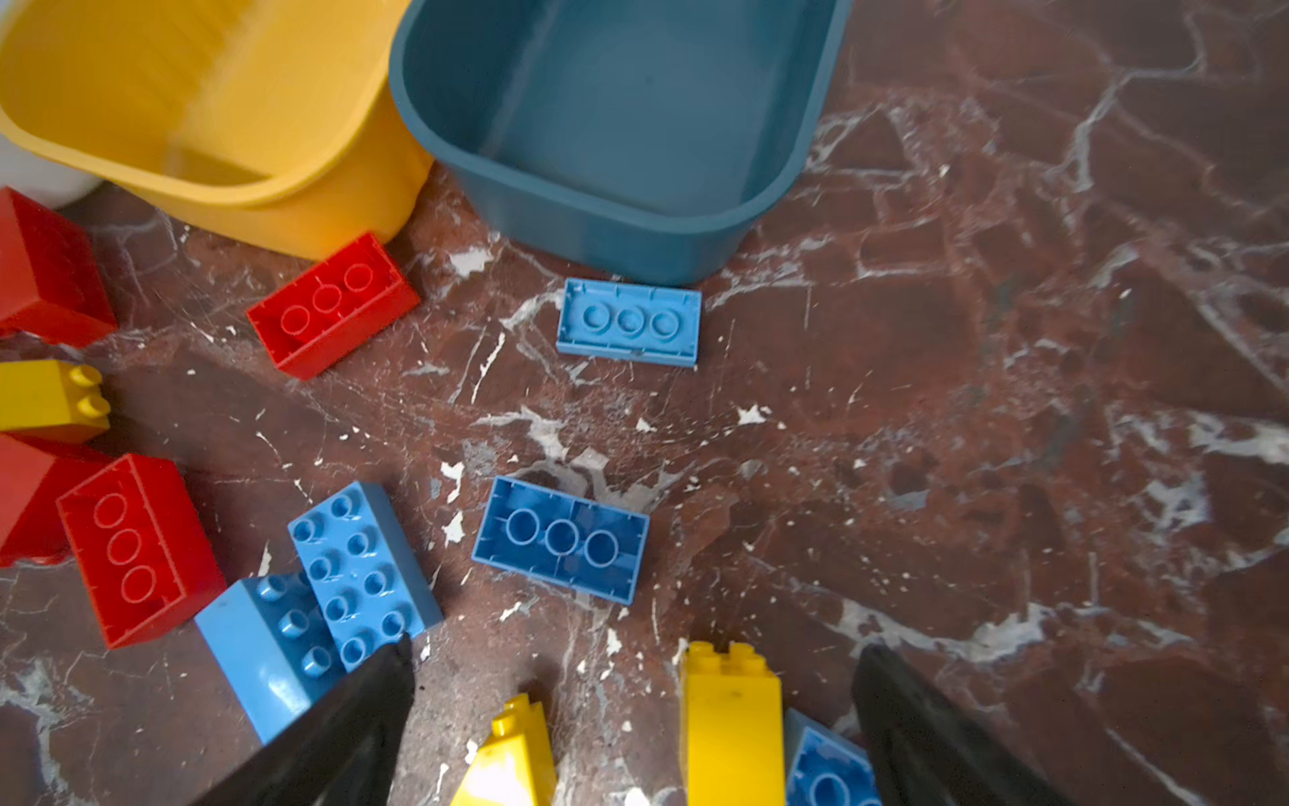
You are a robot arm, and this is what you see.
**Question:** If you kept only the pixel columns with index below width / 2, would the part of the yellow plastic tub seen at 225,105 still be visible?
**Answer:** yes

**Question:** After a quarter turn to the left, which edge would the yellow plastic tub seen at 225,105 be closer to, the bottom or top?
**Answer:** bottom

